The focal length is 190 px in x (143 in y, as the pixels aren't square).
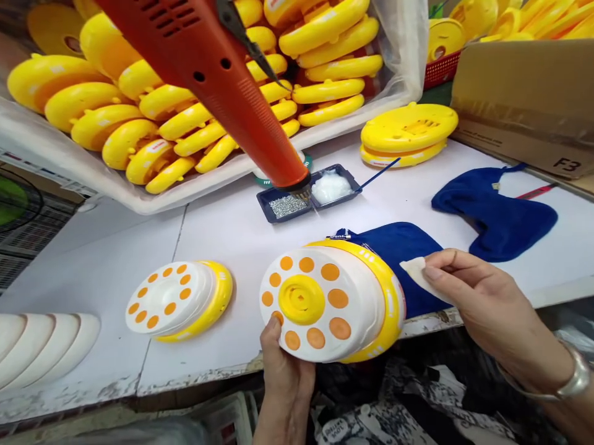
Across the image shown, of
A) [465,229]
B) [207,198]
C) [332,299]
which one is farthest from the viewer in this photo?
[207,198]

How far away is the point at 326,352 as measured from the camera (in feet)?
0.602

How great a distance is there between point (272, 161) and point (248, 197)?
0.472 meters

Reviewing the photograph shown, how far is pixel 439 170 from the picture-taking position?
0.399 meters

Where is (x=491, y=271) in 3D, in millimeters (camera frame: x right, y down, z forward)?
(169, 56, 159)

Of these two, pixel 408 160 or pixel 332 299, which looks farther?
pixel 408 160

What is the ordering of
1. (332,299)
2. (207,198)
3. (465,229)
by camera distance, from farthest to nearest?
(207,198)
(465,229)
(332,299)

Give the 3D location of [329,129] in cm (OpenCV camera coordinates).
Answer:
(7.9, -30.1, 46.8)

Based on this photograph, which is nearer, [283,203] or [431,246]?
[431,246]

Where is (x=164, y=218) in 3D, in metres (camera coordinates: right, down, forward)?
(-0.478, -0.021, 0.736)

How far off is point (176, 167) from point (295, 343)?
0.589m

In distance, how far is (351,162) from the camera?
1.846 ft

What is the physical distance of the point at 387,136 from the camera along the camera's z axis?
0.384 metres

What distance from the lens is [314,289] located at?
212mm

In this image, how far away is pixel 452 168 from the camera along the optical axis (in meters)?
0.392

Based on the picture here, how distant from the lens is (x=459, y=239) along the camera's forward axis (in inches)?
11.75

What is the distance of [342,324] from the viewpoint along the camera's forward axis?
0.595 ft

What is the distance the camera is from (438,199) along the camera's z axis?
1.065ft

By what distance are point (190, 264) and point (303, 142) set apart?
443mm

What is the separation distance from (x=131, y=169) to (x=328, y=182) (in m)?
0.487

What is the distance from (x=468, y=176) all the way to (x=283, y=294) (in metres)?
0.428

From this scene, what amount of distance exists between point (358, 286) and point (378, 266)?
49 mm

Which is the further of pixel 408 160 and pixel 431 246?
pixel 408 160
